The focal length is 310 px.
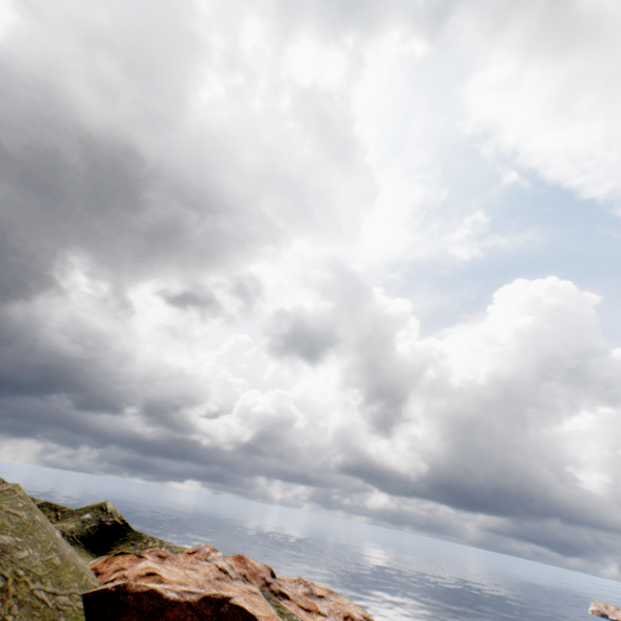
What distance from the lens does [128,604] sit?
2006 cm

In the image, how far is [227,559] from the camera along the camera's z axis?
1296 inches

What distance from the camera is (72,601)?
19.2 metres

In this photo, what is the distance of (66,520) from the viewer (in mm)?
36688

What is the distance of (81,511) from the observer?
38250 mm

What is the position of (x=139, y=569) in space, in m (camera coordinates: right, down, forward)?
(-13.13, 19.82, 23.80)

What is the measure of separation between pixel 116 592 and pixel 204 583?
29.0 ft

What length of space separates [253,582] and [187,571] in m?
10.5

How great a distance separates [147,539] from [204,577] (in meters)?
14.5

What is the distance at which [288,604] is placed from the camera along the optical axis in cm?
3534

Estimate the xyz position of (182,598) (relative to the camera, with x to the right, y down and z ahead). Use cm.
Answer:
(-876, 1975, 2131)

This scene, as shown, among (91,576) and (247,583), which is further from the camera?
(247,583)

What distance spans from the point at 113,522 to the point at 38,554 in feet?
72.0

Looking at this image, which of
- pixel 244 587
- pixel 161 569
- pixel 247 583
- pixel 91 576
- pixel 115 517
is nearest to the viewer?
pixel 91 576

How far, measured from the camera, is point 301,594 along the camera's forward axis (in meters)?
38.5

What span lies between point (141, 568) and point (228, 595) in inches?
295

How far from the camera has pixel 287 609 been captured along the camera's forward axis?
1330 inches

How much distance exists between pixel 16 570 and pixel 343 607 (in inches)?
1493

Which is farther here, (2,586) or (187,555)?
(187,555)

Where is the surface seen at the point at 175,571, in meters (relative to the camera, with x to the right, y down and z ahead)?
(-11.35, 21.94, 26.05)

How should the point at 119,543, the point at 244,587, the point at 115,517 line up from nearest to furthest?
the point at 244,587 < the point at 119,543 < the point at 115,517

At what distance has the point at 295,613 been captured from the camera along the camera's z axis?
112 feet

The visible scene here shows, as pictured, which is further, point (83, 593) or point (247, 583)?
point (247, 583)
